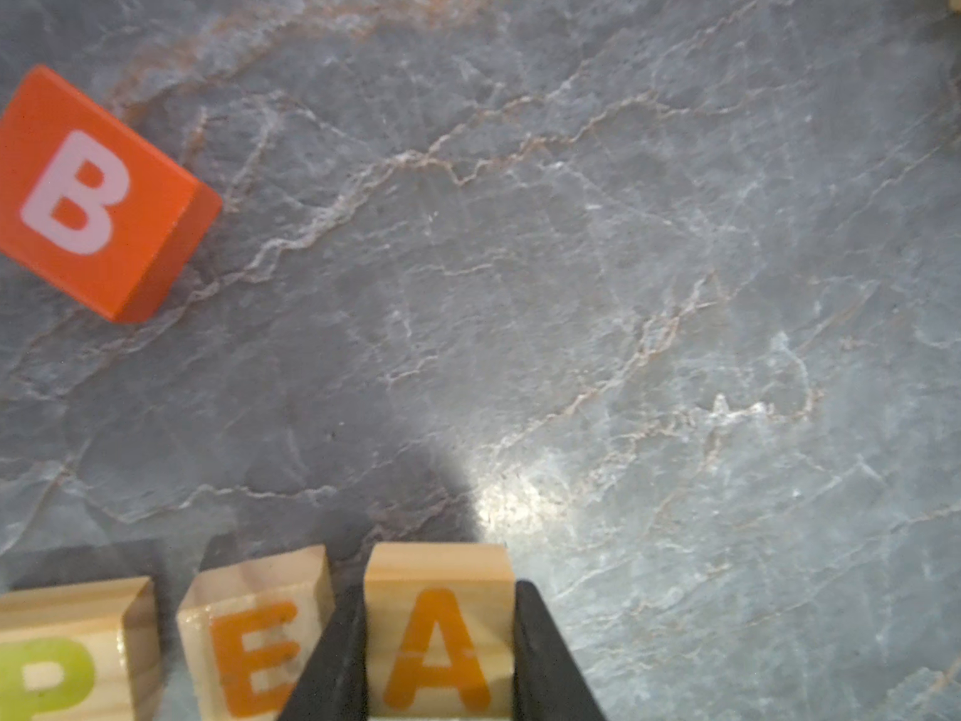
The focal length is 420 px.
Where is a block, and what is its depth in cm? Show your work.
Location: (69, 194)
Endpoints: (39, 274), (131, 129)
Span in the image = √((131 - 39)² + (274 - 129)²) = 172 px
Actual span ≈ 2.8 cm
Depth = focal length · actual span / span in the image = 420 · 2.8 / 172 = 6.8 cm
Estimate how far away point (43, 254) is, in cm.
7.2
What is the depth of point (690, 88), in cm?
10.6
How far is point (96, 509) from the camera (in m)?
0.093
